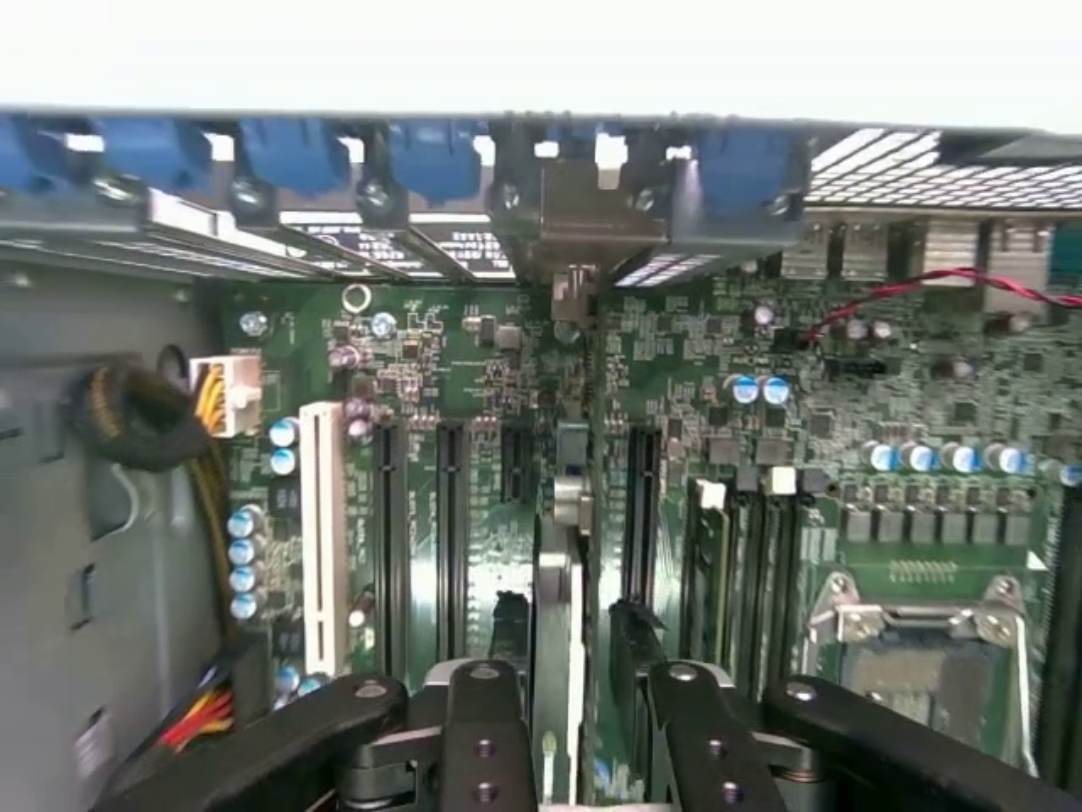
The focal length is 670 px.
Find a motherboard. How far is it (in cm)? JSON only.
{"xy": [820, 494], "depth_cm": 21.7}
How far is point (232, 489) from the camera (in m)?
0.218
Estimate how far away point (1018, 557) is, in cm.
21.9
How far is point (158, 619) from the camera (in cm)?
19.3
